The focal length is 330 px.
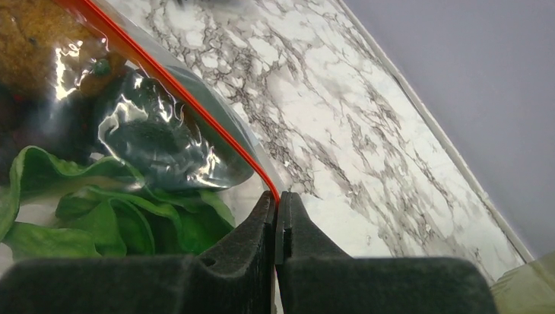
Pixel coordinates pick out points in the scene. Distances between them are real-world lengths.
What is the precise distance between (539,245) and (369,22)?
0.52 m

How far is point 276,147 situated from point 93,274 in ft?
1.19

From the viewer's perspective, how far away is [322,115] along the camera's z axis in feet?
1.52

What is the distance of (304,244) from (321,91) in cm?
42.9

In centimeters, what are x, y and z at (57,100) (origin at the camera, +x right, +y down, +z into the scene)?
(-8.3, -2.1, 12.8)

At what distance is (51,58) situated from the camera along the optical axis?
0.410ft

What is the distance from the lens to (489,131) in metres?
0.51

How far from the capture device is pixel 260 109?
0.42 meters

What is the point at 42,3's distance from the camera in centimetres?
12.4

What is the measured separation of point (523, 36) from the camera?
1.477 ft

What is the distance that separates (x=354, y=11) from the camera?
71.7 centimetres

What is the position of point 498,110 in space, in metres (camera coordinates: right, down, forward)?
(0.348, -0.073, 0.496)

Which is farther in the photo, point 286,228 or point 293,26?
point 293,26

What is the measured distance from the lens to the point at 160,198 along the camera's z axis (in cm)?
13.8

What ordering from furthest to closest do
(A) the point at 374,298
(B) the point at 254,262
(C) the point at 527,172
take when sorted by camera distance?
(C) the point at 527,172 → (B) the point at 254,262 → (A) the point at 374,298

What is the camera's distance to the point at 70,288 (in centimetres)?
3.3

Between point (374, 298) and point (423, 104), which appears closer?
point (374, 298)

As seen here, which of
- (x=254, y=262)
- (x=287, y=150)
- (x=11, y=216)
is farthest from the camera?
(x=287, y=150)

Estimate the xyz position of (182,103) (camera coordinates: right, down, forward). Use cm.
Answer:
(-3.9, -2.2, 13.7)

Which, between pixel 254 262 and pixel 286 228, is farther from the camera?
pixel 286 228

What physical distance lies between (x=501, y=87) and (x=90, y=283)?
594 mm

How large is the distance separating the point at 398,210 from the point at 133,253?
353 millimetres

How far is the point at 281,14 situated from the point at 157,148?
50.2 centimetres
